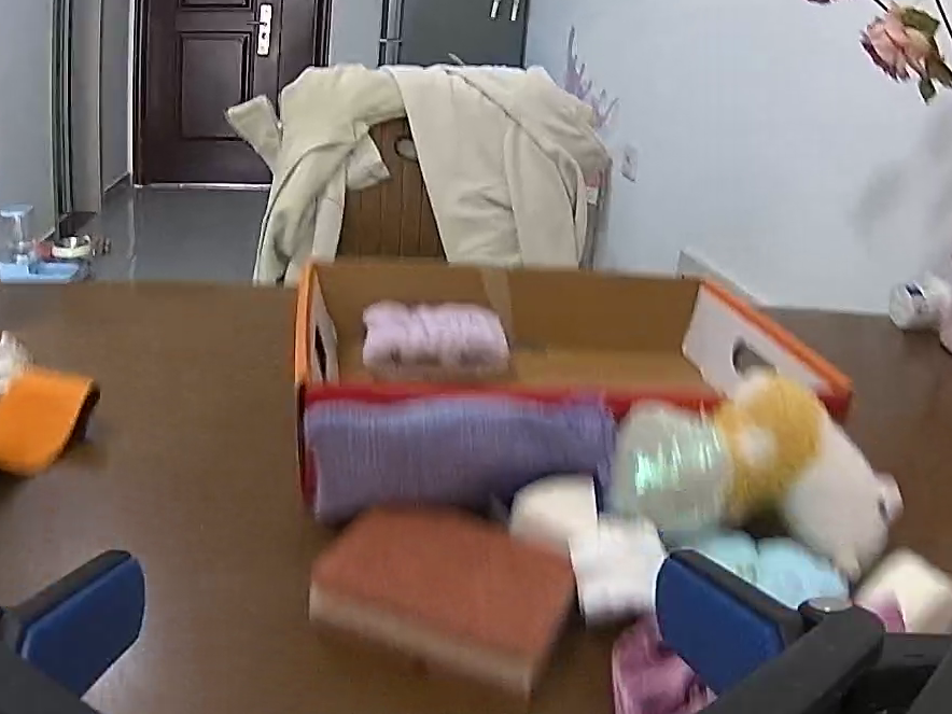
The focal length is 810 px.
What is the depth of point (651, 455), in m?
0.325
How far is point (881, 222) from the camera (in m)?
0.975
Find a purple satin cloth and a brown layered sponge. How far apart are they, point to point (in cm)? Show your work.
Purple satin cloth: at (462, 450), depth ≈ 33.5 cm
Brown layered sponge: at (438, 586), depth ≈ 30.6 cm
Gap in the image plane ≈ 5.2 cm
Depth gap = 33.5 - 30.6 = 2.9 cm
Total distance = √(gap in the image plane² + depth gap²) = √(5.2² + 2.9²) = 6.0 cm
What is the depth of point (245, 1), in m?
4.227
